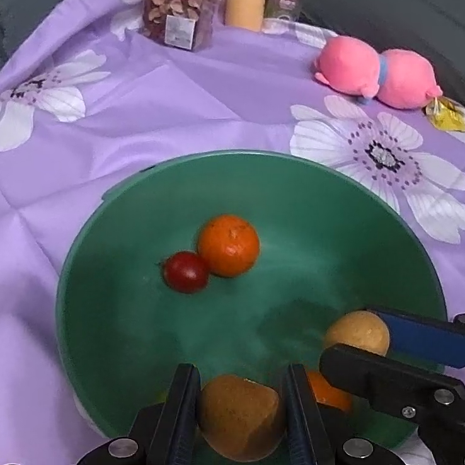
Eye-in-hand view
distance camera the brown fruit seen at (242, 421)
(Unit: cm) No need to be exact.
10 centimetres
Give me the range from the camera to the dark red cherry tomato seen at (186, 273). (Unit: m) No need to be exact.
0.26 metres
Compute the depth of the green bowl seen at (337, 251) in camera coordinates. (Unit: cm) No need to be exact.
27 centimetres
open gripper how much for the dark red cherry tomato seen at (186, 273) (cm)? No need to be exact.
3 centimetres
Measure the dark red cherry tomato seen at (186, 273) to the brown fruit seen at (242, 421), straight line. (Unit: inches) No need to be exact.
7 inches
